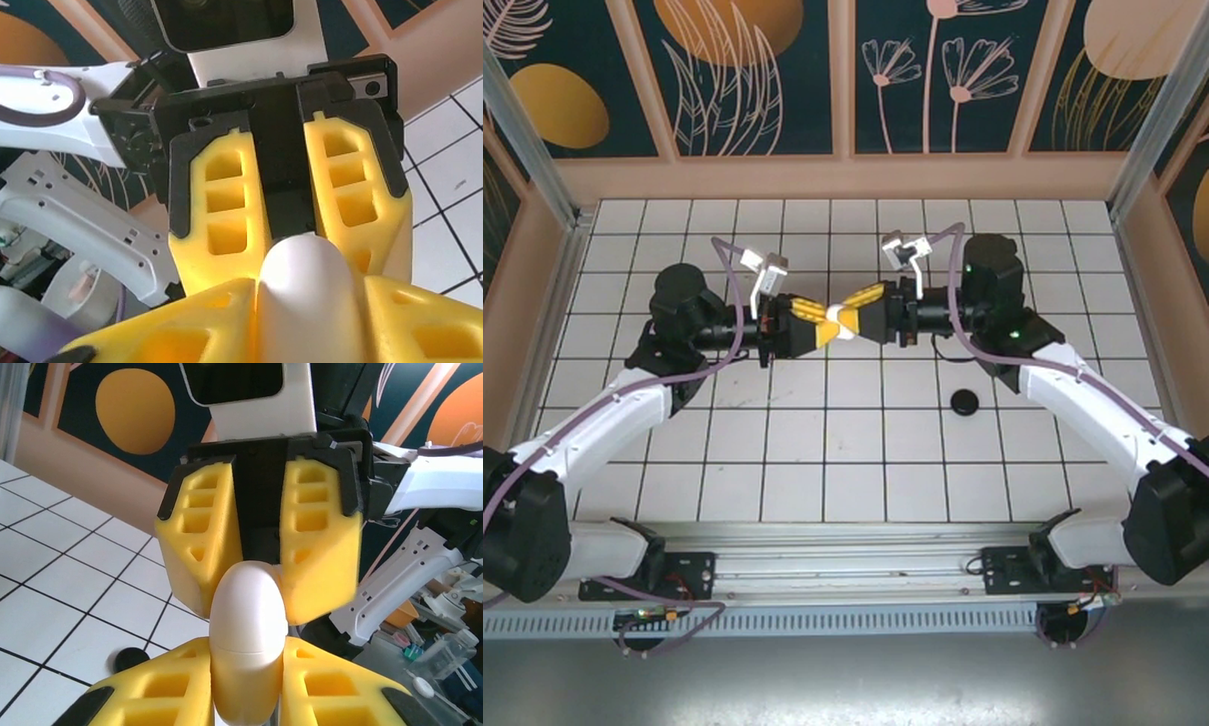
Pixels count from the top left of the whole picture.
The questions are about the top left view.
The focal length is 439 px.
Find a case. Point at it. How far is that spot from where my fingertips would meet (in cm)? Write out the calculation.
Where the fingertips would meet: pixel (311, 300), depth ~ 9.3 cm
Case: pixel (305, 295), depth ~ 7.9 cm
Forward = object depth - fingertip depth = 7.9 - 9.3 = -1.4 cm
Right of the fingertips ~ -0.2 cm
Down from the fingertips ~ -0.6 cm
Total distance = sqrt(forward**2 + right**2 + down**2) = sqrt((-1.4)**2 + (-0.2)**2 + (-0.6)**2) = 1.5 cm
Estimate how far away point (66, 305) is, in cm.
82.7
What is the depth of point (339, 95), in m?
0.155
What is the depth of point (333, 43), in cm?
70.1
